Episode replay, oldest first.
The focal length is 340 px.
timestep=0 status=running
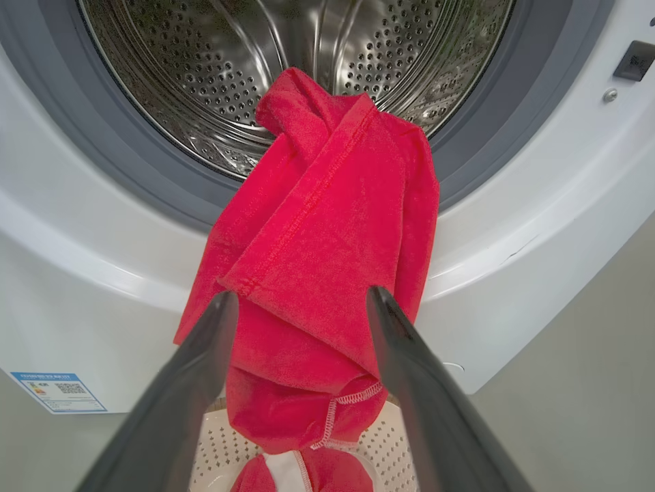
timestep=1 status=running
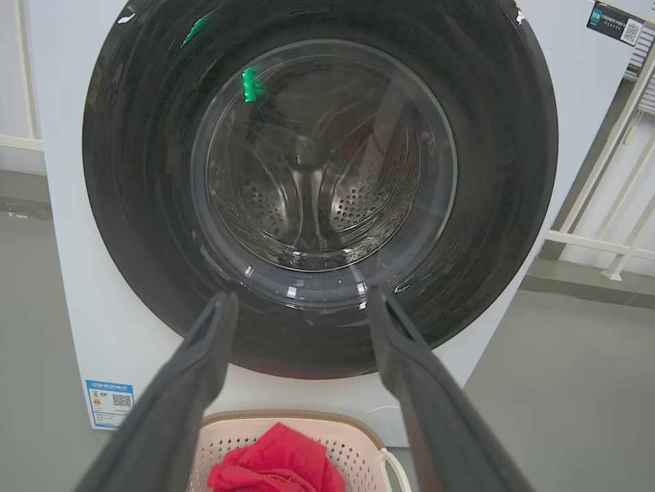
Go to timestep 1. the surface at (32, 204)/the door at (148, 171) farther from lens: the surface at (32, 204)
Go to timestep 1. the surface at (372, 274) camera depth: 0.413 m
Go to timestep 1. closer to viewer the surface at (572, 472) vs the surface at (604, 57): the surface at (604, 57)
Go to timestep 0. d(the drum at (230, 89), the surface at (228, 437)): 0.405 m
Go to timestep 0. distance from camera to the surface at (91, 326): 0.257 m
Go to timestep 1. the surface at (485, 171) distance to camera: 0.327 m
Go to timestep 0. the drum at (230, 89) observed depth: 0.410 m
